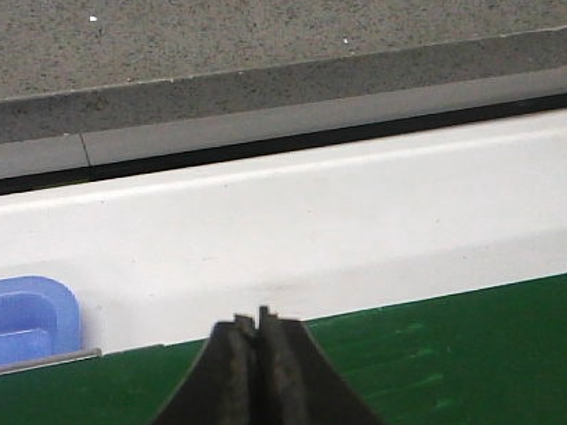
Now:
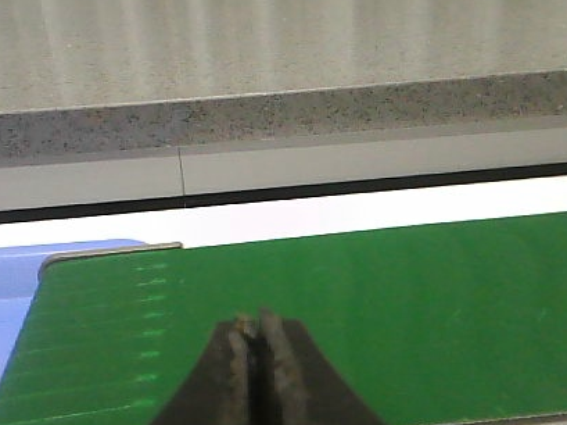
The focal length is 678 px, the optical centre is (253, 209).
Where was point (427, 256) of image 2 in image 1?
[347, 368]
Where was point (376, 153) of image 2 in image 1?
[296, 117]
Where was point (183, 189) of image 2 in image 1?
[88, 160]
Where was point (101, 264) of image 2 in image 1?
[17, 388]
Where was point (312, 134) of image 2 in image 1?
[227, 111]
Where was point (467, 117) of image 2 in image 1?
[394, 85]
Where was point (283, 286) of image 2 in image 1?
hidden
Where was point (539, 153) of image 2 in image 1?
[464, 104]
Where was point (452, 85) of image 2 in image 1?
[380, 59]
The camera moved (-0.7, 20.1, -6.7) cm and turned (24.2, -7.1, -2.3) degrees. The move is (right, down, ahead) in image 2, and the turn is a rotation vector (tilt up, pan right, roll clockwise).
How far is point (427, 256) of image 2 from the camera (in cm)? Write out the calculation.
In image 1: (347, 368)
Lens distortion: small
Without the rotation = (347, 368) rotated by (-24.2, 7.1, 2.3) degrees = (453, 746)
Disparity in y = 746 - 256 = 490 px
Pixels from centre = 746 - 209 = 537 px
Depth = (focal length · move down - pixels from centre · move ahead) / disparity = (678 · 20.1 - 537 · (-6.7)) / 490 = (13627.8 - (-3597.9)) / 490 = 17225.7 / 490 = 35.2 cm
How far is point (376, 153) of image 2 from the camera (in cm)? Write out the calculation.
In image 1: (296, 117)
Lens distortion: small
Without the rotation = (296, 117) rotated by (-24.2, 7.1, 2.3) degrees = (384, 414)
Disparity in y = 414 - 153 = 261 px
Pixels from centre = 414 - 209 = 205 px
Depth = (focal length · move down - pixels from centre · move ahead) / disparity = (678 · 20.1 - 205 · (-6.7)) / 261 = (13627.8 - (-1373.5)) / 261 = 15001.3 / 261 = 57.5 cm
